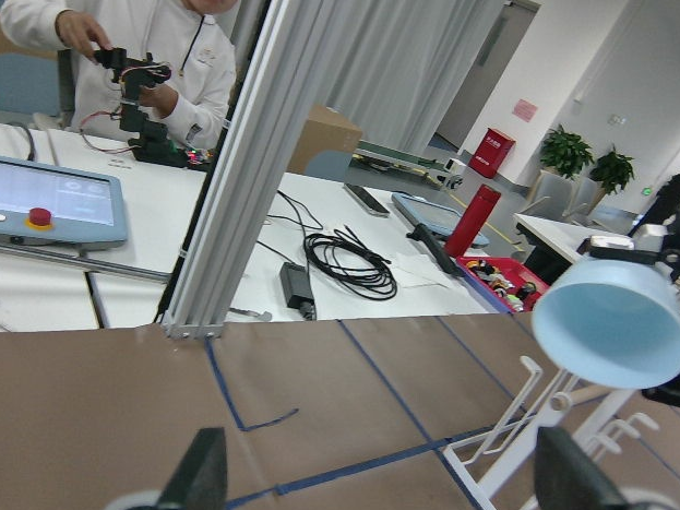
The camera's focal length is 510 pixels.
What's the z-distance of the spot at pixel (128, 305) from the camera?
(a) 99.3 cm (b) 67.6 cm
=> (b) 67.6 cm
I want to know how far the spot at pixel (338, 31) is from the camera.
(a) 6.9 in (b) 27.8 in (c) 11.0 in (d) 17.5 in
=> (d) 17.5 in
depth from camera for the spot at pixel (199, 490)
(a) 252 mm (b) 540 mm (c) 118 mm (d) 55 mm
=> (c) 118 mm
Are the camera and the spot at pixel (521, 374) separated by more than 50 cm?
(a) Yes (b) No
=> (a) Yes
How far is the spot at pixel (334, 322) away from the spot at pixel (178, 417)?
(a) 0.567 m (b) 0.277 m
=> (b) 0.277 m
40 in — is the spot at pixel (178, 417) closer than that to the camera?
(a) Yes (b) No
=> (a) Yes
